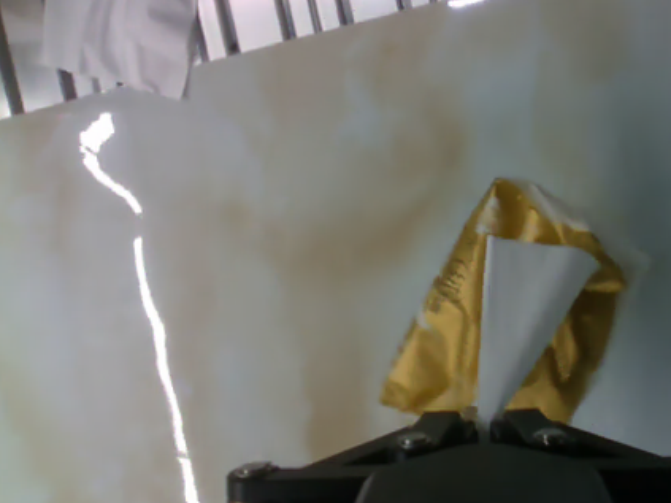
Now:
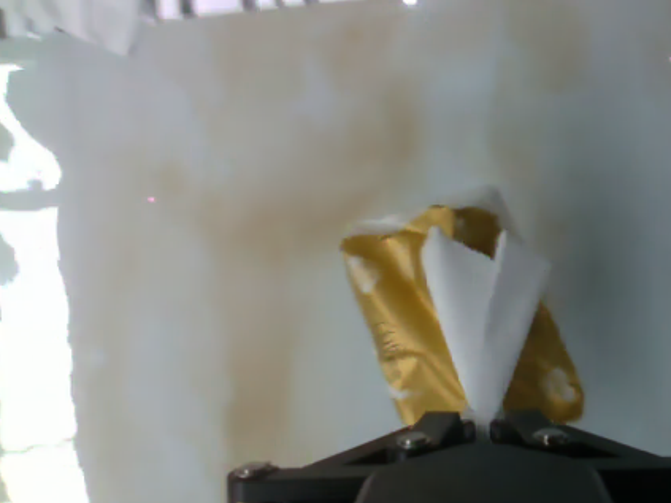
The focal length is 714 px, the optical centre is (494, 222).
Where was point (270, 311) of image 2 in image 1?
[341, 329]
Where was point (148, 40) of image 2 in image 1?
[200, 82]
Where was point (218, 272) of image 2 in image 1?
[288, 295]
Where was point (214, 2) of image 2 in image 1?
[256, 36]
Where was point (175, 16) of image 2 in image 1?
[221, 55]
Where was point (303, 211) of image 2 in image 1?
[362, 229]
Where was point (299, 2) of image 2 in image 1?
[335, 24]
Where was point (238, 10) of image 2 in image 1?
[279, 40]
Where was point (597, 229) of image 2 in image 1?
[657, 218]
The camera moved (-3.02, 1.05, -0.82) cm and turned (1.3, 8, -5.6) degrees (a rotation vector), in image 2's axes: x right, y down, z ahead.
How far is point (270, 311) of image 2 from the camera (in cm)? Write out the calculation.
Same point in image 1: (341, 329)
Lens distortion: small
Without the rotation = (341, 329) rotated by (-1.3, -8, 5.6) degrees = (221, 329)
Shift in x = 221 − 270 = -49 px
Pixels from centre = 221 − 494 = -273 px
Depth = (focal length × move right − pixels from centre × move ahead) / shift = (714 × (-3.02) − (-273) × (-0.82)) / (-49) = (-2156.28 − 223.86) / (-49) = -2380.14 / (-49) = 48.6 cm
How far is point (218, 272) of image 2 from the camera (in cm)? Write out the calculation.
Same point in image 1: (288, 295)
Lens distortion: small
Without the rotation = (288, 295) rotated by (-1.3, -8, 5.6) degrees = (167, 289)
Shift in x = 167 − 218 = -51 px
Pixels from centre = 167 − 494 = -327 px
Depth = (focal length × move right − pixels from centre × move ahead) / shift = (714 × (-3.02) − (-327) × (-0.82)) / (-51) = (-2156.28 − 268.14) / (-51) = -2424.42 / (-51) = 47.5 cm
